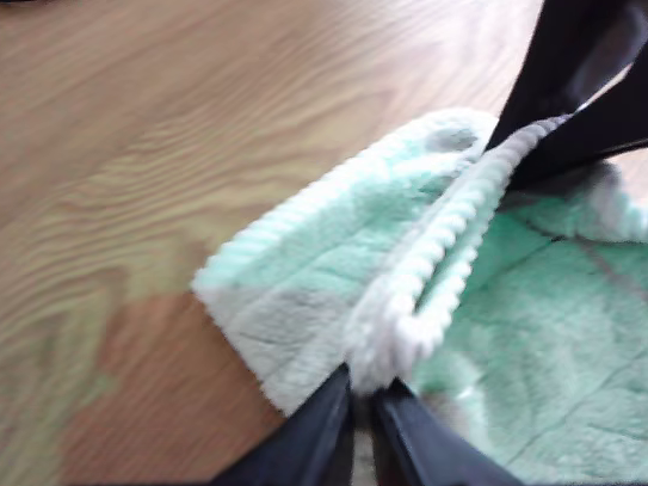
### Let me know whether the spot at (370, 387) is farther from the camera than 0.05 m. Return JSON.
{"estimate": true}

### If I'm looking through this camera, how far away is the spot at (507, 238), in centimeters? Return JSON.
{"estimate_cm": 17.4}

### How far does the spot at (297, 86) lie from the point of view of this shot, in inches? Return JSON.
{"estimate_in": 9.1}

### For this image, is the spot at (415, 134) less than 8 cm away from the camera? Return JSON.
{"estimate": false}

